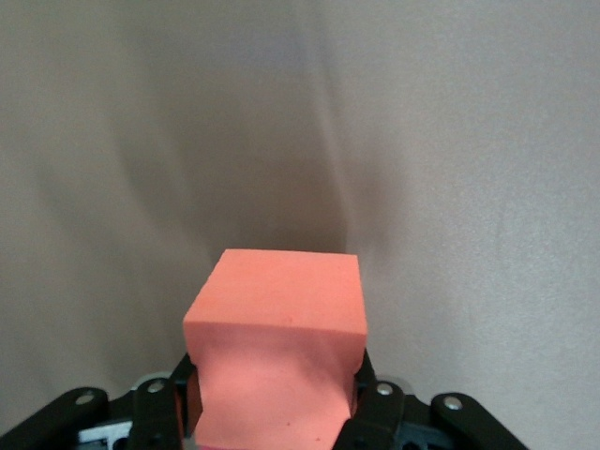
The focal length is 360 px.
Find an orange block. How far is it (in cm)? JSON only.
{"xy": [276, 321], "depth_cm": 11.7}
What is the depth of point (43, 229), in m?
0.23
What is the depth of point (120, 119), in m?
0.20
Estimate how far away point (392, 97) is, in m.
0.16
